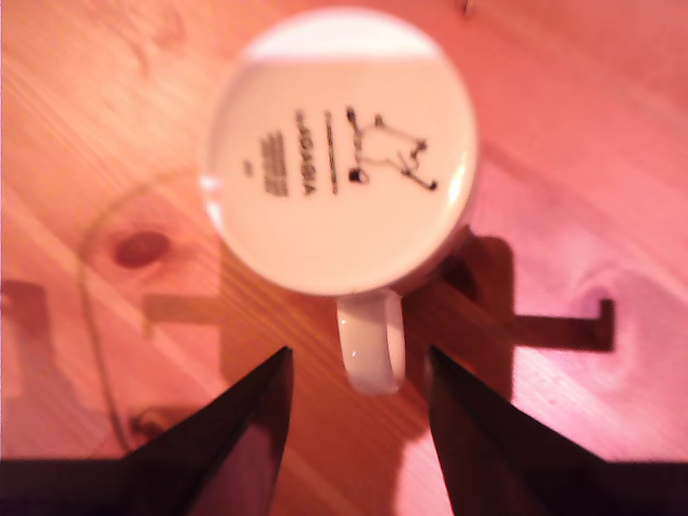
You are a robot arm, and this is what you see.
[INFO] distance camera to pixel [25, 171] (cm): 23.1
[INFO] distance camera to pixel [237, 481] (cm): 8.8
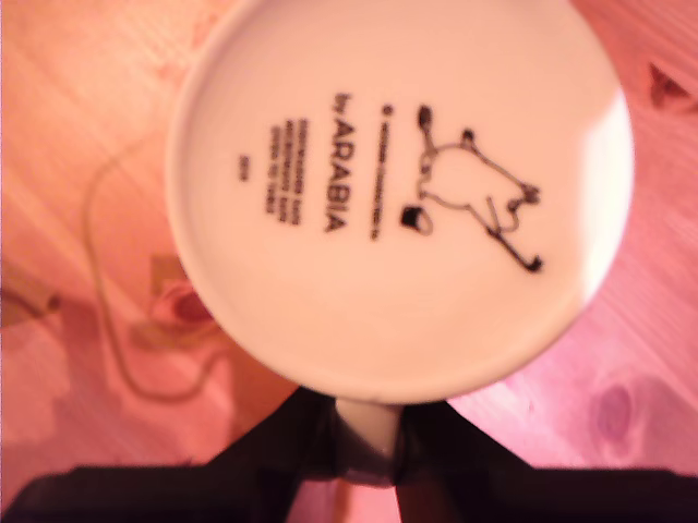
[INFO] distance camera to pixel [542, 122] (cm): 7.2
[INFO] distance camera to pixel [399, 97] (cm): 7.4
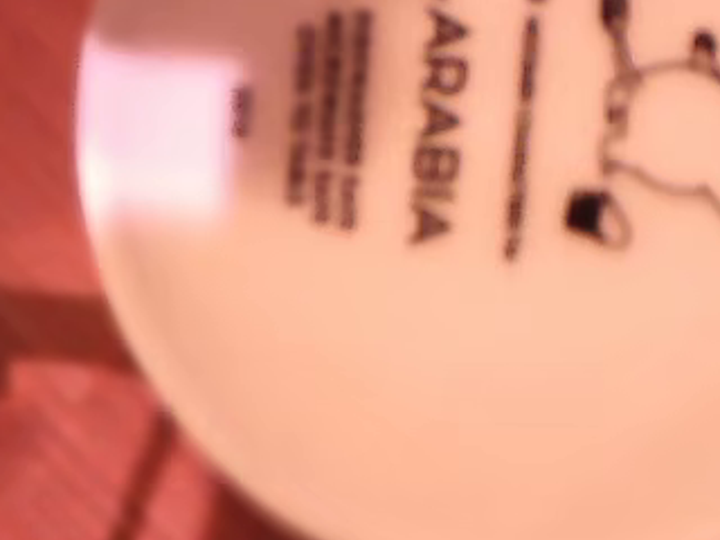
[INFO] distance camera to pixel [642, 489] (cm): 7.2
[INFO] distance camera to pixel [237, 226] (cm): 8.1
